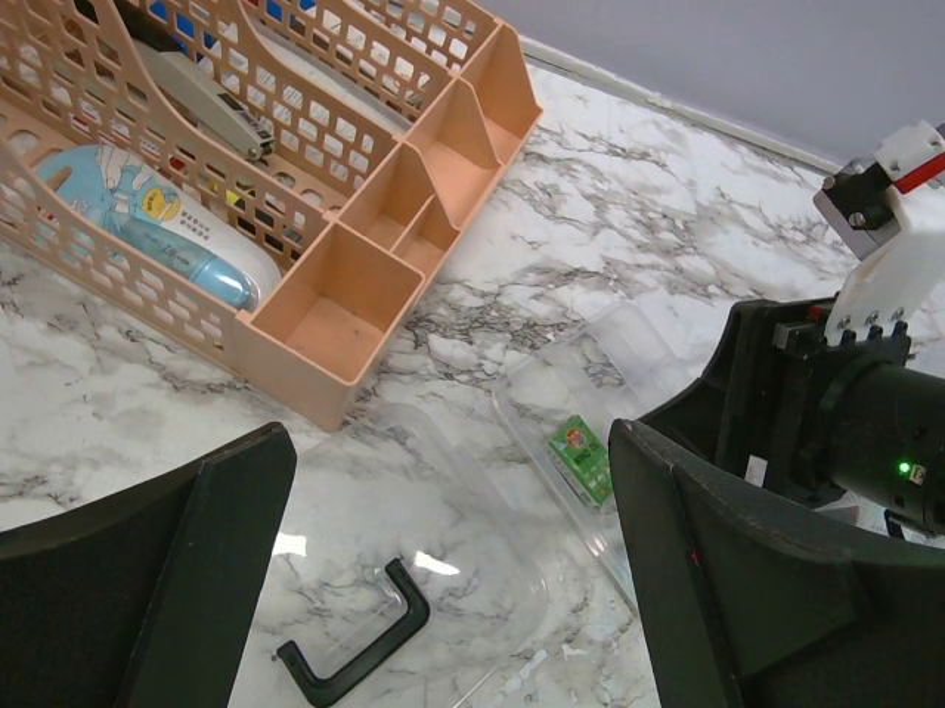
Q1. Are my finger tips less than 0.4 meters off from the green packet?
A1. Yes.

